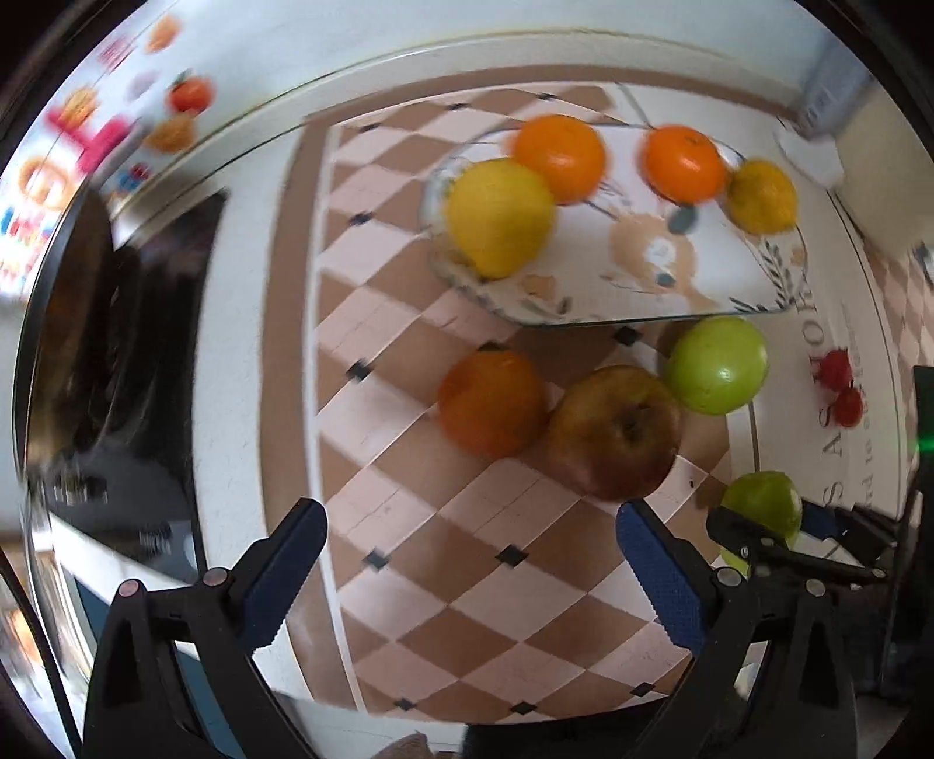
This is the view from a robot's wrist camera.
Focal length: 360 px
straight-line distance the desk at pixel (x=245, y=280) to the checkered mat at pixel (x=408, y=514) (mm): 233
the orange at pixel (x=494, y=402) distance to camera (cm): 15.5
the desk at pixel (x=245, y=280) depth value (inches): 9.8
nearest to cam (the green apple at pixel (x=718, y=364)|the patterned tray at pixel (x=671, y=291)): green apple
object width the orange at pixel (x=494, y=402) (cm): 5.3
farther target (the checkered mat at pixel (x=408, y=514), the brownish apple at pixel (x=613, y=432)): checkered mat
